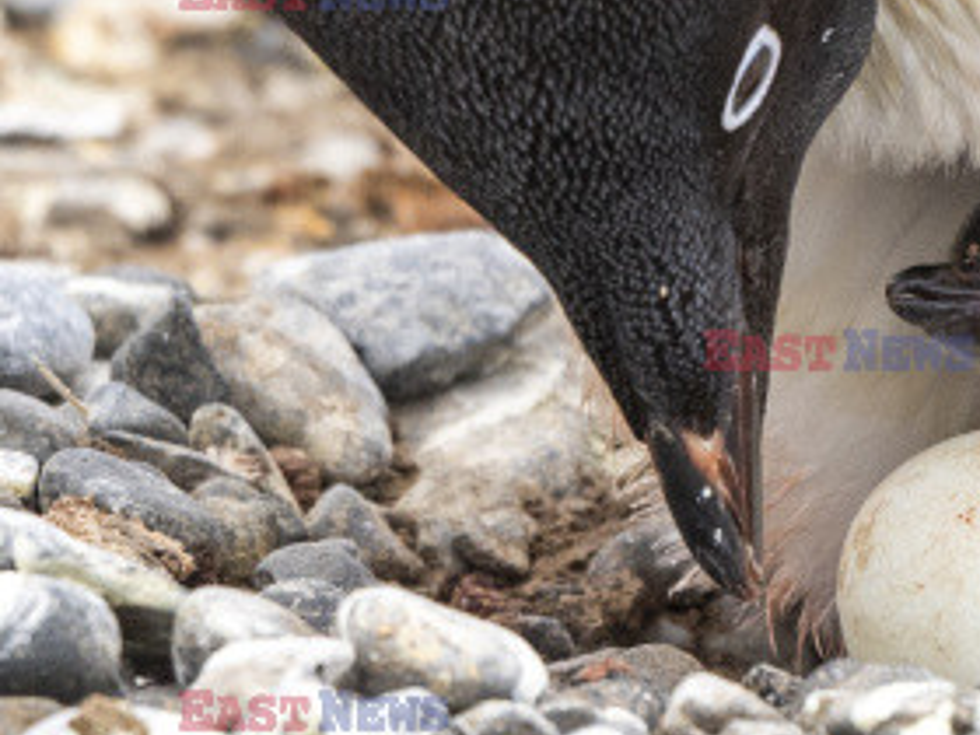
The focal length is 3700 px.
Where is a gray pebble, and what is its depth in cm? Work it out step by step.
Location: (421, 302)
Edge pixels: (264, 285), (547, 306)
Size in the image = √((547 − 264)² + (306 − 285)²) = 284 px
Physical size ≈ 4.9 cm
Distance from the camera = focal length × physical size / size in the image = 3700 × 4.9 / 284 = 63.8 cm
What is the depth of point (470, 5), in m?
0.440
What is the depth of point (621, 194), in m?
0.449
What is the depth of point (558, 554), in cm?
60.6
